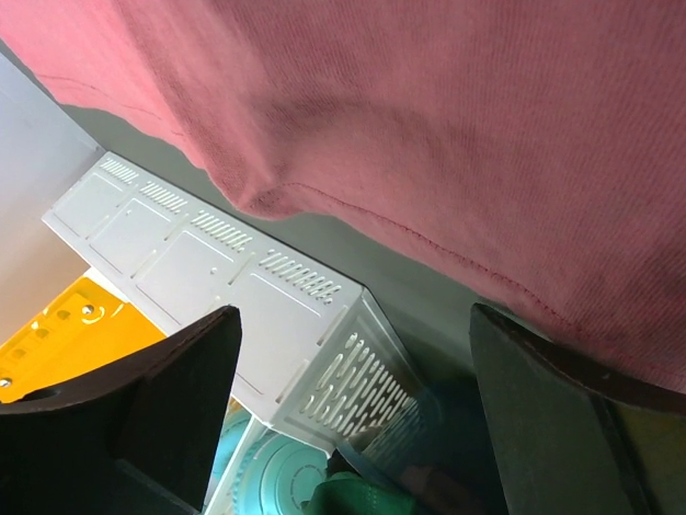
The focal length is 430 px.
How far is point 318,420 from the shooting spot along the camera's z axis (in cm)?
25.6

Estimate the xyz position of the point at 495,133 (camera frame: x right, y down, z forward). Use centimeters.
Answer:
(2.7, -2.2, 7.4)

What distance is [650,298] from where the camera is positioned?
0.262 feet

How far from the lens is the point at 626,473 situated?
6.1cm

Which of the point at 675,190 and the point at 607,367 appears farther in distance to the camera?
the point at 607,367

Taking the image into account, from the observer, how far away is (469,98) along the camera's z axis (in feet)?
0.235

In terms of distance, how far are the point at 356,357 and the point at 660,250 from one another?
0.682 feet

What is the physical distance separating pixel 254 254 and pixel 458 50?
0.230 m

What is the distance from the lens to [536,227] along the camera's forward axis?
0.087 m

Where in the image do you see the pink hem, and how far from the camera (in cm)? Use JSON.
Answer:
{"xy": [411, 230], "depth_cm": 12.0}

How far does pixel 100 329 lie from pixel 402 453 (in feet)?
0.914

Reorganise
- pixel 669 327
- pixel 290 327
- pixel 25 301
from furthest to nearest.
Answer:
pixel 25 301, pixel 290 327, pixel 669 327

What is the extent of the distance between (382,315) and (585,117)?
0.693ft

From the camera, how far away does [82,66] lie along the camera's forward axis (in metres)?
0.212

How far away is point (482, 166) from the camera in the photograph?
8.3 centimetres

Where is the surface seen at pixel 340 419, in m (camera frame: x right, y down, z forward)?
(-0.002, 0.105, 0.277)

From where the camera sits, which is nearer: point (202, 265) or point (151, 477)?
point (151, 477)

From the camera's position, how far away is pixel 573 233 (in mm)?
81
